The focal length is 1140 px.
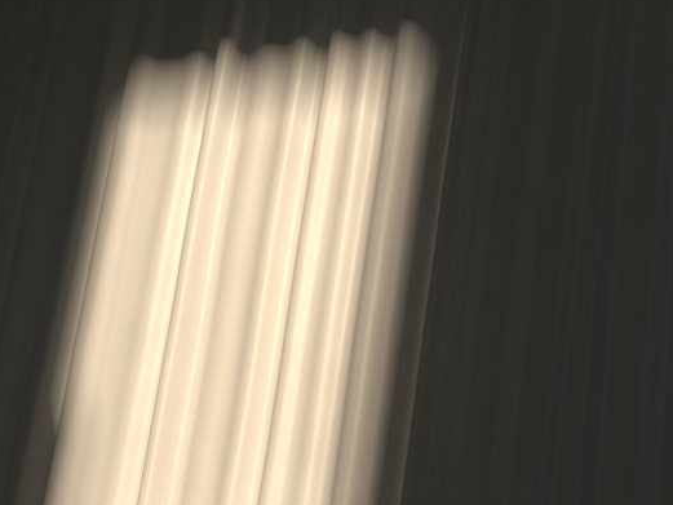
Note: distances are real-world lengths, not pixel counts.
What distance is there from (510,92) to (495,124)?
0.18m

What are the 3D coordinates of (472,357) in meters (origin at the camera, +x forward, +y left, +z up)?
(5.10, -0.61, -0.46)

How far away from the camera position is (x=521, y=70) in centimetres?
561

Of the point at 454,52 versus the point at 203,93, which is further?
the point at 203,93

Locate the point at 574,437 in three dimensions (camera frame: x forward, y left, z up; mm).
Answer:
(4695, -993, -760)

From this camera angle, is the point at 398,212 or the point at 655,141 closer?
the point at 655,141

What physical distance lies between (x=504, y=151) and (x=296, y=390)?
4.81 ft

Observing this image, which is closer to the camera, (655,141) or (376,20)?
(655,141)

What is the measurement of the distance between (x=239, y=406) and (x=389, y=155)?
1.40 meters

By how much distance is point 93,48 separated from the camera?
6882mm

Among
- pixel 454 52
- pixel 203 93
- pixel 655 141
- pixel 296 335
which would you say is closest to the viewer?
pixel 655 141

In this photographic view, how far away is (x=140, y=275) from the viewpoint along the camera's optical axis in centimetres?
606

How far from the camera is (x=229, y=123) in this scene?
20.5ft

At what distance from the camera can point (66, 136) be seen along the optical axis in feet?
21.9

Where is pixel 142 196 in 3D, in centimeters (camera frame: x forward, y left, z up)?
(628, 104, 29)

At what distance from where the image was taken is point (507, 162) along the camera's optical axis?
5.45 m

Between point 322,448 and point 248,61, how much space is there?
2260 mm

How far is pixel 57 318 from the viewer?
20.2ft

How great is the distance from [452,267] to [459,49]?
1.13 meters

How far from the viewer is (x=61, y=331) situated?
20.1 feet

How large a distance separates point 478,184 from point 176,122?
1.81m

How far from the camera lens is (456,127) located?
18.2 feet

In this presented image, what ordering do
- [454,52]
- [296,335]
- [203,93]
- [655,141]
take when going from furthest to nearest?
[203,93], [454,52], [296,335], [655,141]
